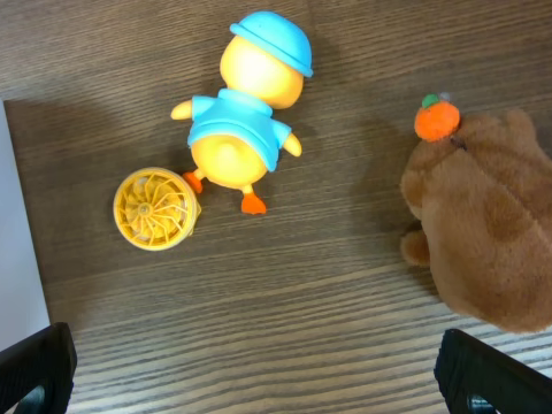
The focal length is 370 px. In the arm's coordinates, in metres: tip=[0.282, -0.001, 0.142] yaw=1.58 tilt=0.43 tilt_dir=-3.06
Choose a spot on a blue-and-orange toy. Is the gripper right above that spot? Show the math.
Blue-and-orange toy: pixel (238, 137)
Where the gripper would land: (270, 259)
Error right in the image ≈ -0.016 m
Error up in the image ≈ 0.071 m
Image right, in the arm's axes = (cos(yaw), sin(yaw)) = (cos(1.58), sin(1.58)) = (-0.009, 1.000)
Image up, in the arm's axes = (-sin(yaw), cos(yaw)) = (-1.000, -0.009)
Move = error right × image right + error up × image up = -0.016 × (-0.009, 1.000) + 0.071 × (-1.000, -0.009) = (-0.071, -0.017) m
New position = tip + move = (0.282, -0.001) + (-0.071, -0.017) = (0.211, -0.018) m
Distance to move = √((-0.071)² + (-0.017)²) = 0.073 m
Lined up (within 0.02 m)? 0.073 ≥ 0.02, so no
